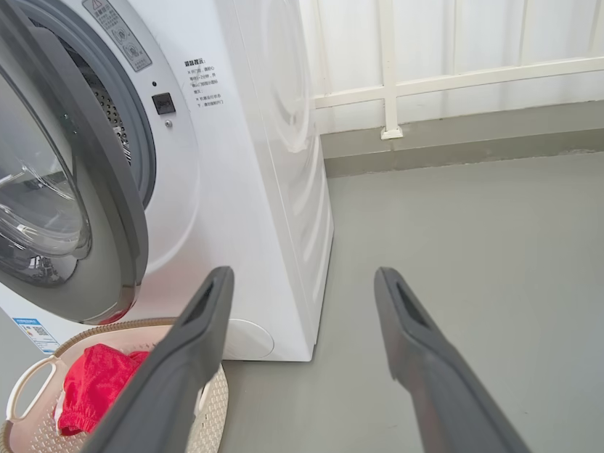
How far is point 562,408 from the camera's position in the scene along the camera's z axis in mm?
481

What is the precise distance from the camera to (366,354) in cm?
61.2

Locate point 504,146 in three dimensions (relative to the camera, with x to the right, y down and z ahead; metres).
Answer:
(0.593, -0.236, 1.055)

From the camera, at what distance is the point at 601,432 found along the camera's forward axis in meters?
0.447

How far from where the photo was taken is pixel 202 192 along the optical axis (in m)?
0.432

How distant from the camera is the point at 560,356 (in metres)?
0.542

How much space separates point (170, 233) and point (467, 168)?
90.1 cm

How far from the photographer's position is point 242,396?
1.933 ft

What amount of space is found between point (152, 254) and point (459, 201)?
76.1 centimetres

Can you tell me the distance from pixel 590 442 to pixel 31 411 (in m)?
0.749

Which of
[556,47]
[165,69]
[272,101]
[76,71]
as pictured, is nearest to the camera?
[76,71]

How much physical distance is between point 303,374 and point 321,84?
912 millimetres

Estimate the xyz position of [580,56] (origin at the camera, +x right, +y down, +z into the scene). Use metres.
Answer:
(0.838, -0.513, 1.058)

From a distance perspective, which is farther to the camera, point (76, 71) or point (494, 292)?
point (494, 292)

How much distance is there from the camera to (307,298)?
599mm

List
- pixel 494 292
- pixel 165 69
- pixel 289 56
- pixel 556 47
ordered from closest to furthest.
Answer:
pixel 165 69 → pixel 289 56 → pixel 494 292 → pixel 556 47

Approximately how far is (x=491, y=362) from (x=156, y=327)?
1.757 ft

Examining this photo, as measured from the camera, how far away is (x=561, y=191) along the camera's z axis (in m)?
0.883

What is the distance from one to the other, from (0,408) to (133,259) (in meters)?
0.596

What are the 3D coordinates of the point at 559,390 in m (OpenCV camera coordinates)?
(0.359, 0.229, 0.502)

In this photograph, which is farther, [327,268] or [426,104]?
[426,104]

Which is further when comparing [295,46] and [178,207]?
[295,46]

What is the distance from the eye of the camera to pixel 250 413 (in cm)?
56.0
